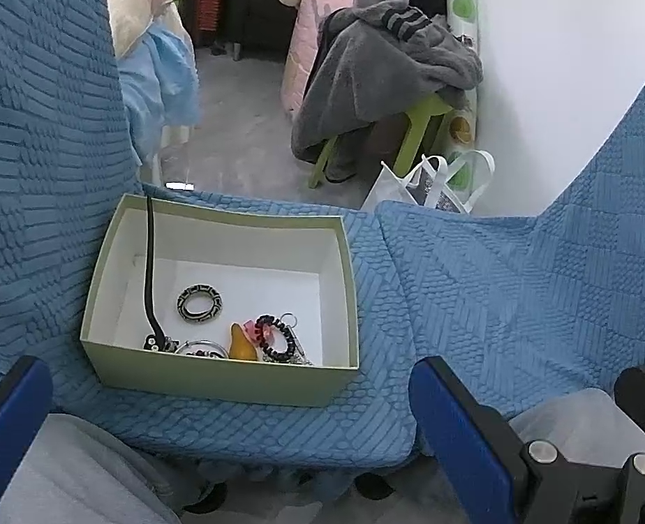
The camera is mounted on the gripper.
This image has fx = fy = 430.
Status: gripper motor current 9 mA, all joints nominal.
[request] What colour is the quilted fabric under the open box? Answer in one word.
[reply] Blue
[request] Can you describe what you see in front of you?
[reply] I see an open box holding some bracelets and other small items on a quilted cover, with clothes, a stool and a white bag in the background.
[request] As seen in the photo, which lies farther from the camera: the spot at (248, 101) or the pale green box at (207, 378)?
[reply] the spot at (248, 101)
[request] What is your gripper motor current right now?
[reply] My gripper motor current is 9 mA.
